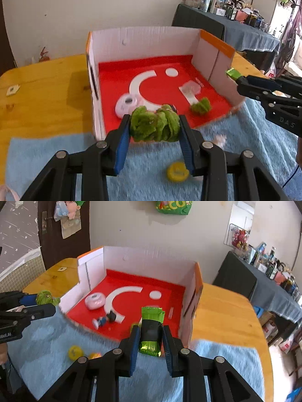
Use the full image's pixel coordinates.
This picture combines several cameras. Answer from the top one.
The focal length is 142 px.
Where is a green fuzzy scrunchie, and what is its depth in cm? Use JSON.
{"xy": [155, 126], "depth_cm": 10.3}
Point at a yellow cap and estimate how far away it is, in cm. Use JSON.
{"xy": [177, 171], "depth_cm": 16.7}
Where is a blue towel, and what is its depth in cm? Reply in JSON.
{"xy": [145, 187], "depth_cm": 15.4}
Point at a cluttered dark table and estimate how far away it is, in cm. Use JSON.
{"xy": [246, 31], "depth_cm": 93.0}
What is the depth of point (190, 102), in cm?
28.6
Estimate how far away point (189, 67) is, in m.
0.391
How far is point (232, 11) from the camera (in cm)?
114.2
